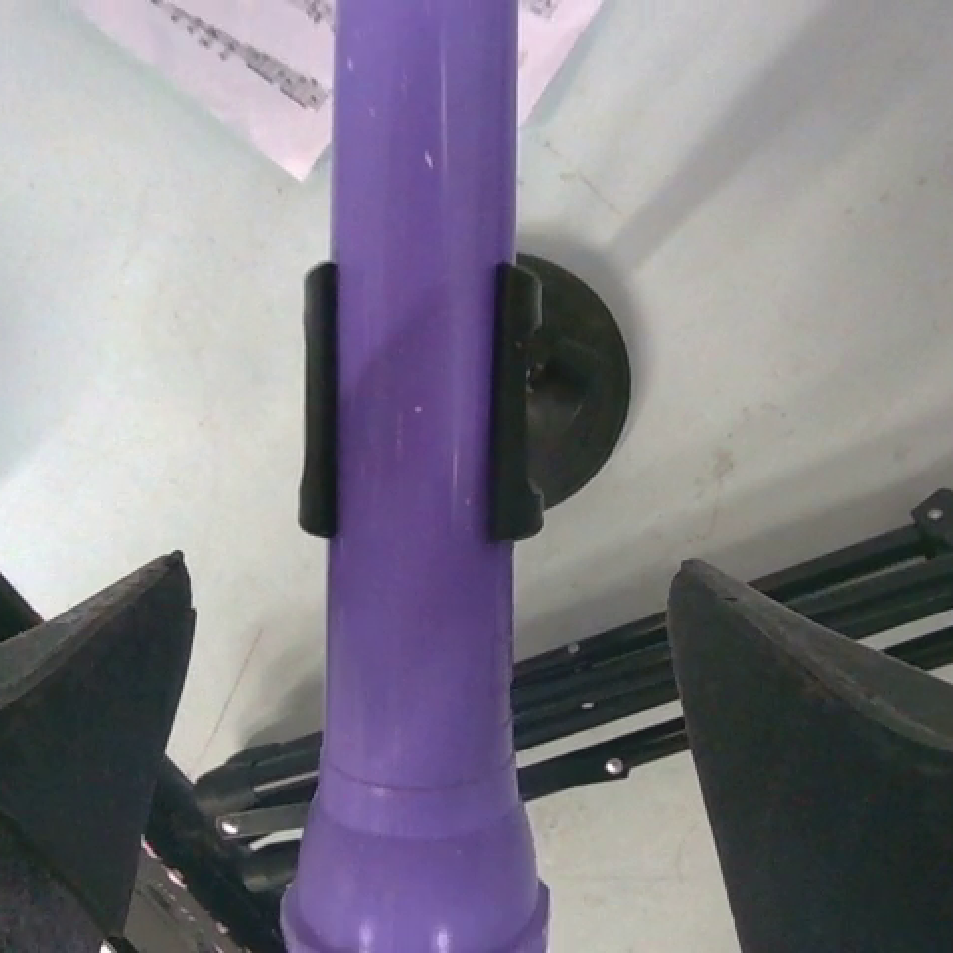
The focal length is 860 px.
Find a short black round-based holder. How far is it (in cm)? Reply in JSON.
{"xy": [580, 356], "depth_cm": 34.1}
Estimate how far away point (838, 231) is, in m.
0.347
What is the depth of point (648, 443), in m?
0.358
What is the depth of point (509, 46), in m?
0.139
